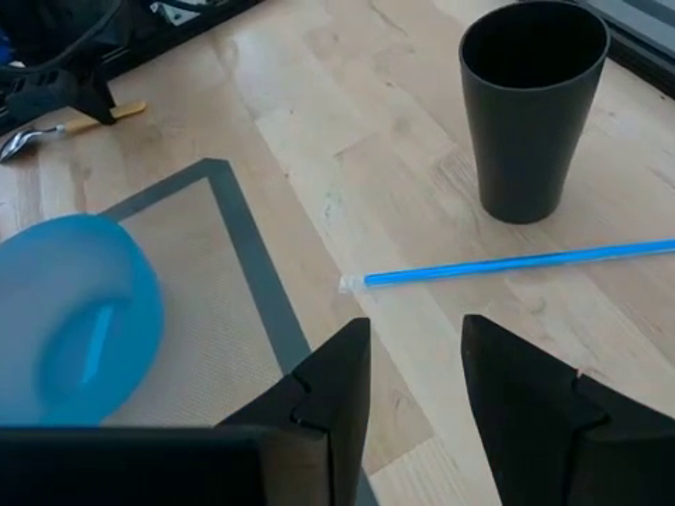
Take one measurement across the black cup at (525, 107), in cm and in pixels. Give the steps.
Actual span ≈ 7.0 cm
Edge pixels: (463, 89), (582, 125)
Span in pixels = √((582 − 463)² + (125 − 89)²) = 124 px
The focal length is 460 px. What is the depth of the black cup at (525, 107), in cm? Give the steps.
Depth = focal length × actual span / span in pixels = 460 × 7.0 / 124 = 26.0 cm
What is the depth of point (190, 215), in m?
0.414
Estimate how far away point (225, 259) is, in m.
0.378
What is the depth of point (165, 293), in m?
0.374
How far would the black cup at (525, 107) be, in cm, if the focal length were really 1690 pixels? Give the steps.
Depth = focal length × actual span / span in pixels = 1690 × 7.0 / 124 = 95.4 cm
